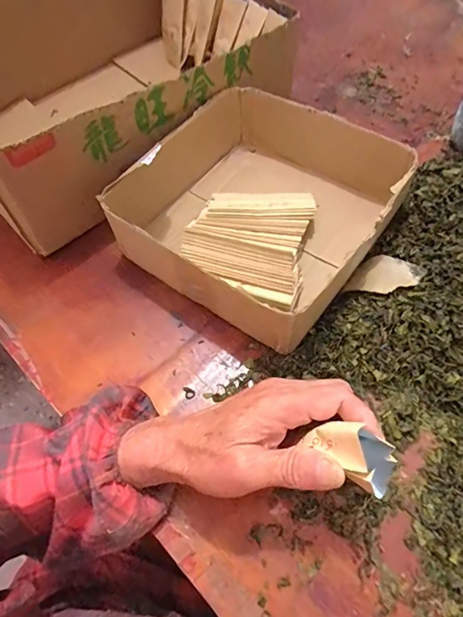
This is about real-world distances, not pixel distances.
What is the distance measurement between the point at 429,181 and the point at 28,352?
0.438 metres

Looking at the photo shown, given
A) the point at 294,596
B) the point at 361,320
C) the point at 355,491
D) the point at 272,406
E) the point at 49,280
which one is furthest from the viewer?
the point at 49,280

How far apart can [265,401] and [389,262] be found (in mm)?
200

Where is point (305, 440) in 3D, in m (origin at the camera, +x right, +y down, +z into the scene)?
(0.050, 0.088, 0.285)

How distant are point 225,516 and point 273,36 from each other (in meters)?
0.471

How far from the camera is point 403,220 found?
1.394 ft

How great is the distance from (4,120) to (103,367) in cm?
38.0

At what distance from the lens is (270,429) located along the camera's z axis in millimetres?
272

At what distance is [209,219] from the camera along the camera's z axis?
0.432 m

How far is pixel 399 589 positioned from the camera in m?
0.302

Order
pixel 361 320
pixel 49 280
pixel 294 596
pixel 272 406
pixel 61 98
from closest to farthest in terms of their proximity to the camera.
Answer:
pixel 272 406 < pixel 294 596 < pixel 361 320 < pixel 49 280 < pixel 61 98

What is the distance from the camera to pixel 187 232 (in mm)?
418

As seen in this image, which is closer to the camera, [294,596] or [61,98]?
[294,596]

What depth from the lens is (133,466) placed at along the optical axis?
0.288 metres

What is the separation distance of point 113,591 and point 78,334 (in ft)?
0.868

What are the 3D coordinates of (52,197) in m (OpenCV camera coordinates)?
(-0.174, -0.108, 0.413)

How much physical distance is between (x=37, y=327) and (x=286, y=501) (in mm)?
288

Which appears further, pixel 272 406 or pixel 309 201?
pixel 309 201

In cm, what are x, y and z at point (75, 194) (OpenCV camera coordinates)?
(-15.7, -11.5, 42.7)

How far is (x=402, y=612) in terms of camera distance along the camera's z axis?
0.972 ft

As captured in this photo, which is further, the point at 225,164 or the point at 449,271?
the point at 225,164

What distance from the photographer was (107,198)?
395mm

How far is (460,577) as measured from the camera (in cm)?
30.0
